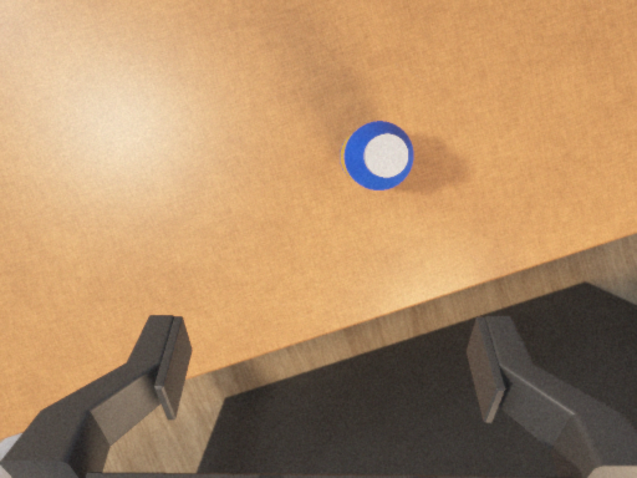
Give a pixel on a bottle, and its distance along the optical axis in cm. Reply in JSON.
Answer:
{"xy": [377, 156], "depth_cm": 35.6}

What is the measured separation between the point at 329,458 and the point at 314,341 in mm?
437

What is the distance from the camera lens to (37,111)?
48.9 centimetres

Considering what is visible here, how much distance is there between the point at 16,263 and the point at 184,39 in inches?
10.97

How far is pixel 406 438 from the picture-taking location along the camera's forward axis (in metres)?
0.919

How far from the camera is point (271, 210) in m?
0.505

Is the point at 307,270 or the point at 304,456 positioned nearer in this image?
the point at 307,270

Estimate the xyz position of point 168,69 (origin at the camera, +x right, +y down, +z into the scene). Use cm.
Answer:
(-14.2, -16.1, 48.4)

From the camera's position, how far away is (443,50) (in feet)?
1.579

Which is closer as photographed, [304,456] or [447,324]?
[304,456]

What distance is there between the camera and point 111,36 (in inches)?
18.86

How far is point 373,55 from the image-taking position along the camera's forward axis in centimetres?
48.2

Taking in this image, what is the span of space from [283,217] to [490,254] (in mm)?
212

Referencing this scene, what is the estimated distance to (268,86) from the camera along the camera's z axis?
1.595 feet

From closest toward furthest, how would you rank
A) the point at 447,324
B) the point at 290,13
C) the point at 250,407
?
the point at 290,13 → the point at 250,407 → the point at 447,324

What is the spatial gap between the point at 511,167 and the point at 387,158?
7.90 inches

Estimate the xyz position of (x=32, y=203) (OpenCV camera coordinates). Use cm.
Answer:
(-28.2, -3.5, 50.3)

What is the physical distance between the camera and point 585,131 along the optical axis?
49.3cm
